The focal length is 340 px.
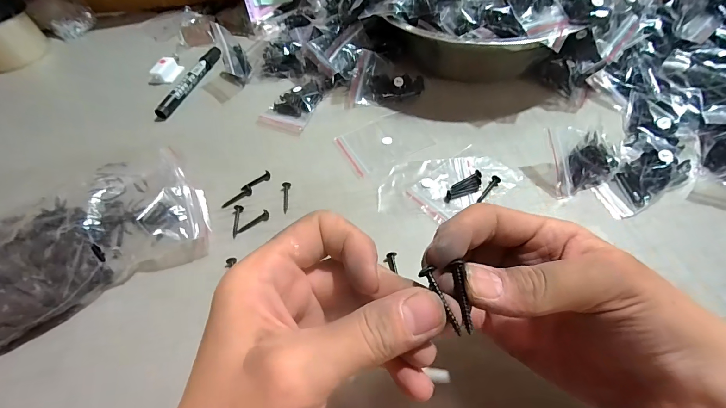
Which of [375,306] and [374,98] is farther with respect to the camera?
[374,98]

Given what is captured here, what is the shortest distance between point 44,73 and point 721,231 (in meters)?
0.789

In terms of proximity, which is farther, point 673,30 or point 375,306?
point 673,30

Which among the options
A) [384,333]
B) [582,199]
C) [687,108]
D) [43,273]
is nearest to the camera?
[384,333]

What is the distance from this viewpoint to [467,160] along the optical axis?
0.314 m

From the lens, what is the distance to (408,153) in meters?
0.327

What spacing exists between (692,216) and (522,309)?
22.7cm

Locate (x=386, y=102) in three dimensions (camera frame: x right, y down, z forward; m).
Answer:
(0.026, -0.113, 0.374)

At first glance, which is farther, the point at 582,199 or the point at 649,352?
the point at 582,199

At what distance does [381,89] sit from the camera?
0.380 metres

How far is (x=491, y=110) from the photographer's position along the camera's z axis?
13.95 inches

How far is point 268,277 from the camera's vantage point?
0.141 m

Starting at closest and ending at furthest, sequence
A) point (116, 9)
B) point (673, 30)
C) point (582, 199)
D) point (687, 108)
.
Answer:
point (582, 199) < point (687, 108) < point (673, 30) < point (116, 9)

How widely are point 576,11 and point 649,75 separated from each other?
0.111 metres

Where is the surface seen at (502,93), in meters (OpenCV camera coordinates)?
(0.152, -0.121, 0.366)

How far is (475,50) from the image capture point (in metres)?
0.367

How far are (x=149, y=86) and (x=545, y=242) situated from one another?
1.614 ft

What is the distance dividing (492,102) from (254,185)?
0.263 meters

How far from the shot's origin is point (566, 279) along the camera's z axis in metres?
0.142

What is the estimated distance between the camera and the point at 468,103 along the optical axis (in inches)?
14.25

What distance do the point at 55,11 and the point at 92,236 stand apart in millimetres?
529

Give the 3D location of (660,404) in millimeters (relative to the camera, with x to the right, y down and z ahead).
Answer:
(125, 85, 141)

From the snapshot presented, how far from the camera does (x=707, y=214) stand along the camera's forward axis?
0.856 feet
